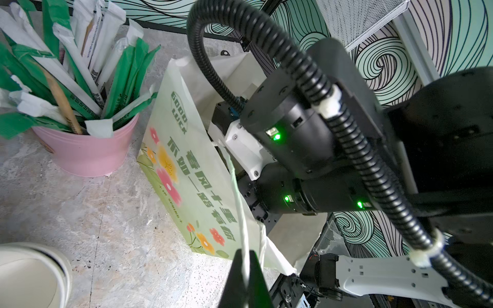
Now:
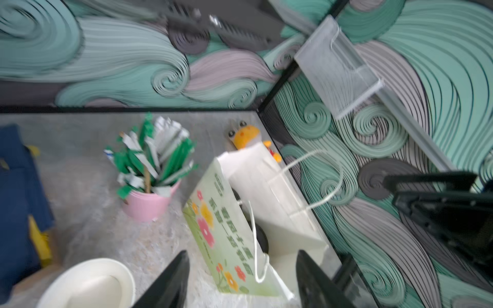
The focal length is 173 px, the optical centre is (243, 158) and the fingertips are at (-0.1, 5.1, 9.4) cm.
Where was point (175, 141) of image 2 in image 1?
[120, 44]
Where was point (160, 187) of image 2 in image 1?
[91, 121]
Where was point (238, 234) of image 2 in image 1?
[213, 191]
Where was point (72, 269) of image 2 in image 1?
out of view
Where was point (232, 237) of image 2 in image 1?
[204, 195]
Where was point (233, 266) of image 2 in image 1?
[207, 228]
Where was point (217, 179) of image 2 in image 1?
[177, 103]
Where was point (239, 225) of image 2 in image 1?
[216, 179]
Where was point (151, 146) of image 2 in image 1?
[70, 46]
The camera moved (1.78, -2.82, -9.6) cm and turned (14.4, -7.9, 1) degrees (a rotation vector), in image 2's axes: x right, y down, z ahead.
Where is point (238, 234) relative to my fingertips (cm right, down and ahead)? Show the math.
Same point in image 1: (213, 191)
Lens distortion: small
With the camera's turn undone = (213, 191) rotated by (-14.4, 7.9, -1) degrees = (237, 239)
Parallax in y = 239 − 234 = 5 px, too small to triangulate
Depth ≈ 27.2 cm
Right of the camera ≈ -0.8 cm
Down from the camera ≈ 11.2 cm
Offset = (right, down, depth) − fingertips = (-0.8, 11.2, 27.2) − (-0.1, 5.1, 9.4) = (-0.7, 6.1, 17.8) cm
Between the fingers? no
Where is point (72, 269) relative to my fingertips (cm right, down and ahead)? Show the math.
Same point in image 1: out of view, so can't triangulate
Depth ≈ 20.1 cm
Right of the camera ≈ -20.0 cm
Down from the camera ≈ 12.1 cm
Offset = (right, down, depth) − fingertips = (-20.0, 12.1, 20.1) − (-0.1, 5.1, 9.4) = (-19.9, 7.0, 10.7) cm
Between the fingers? no
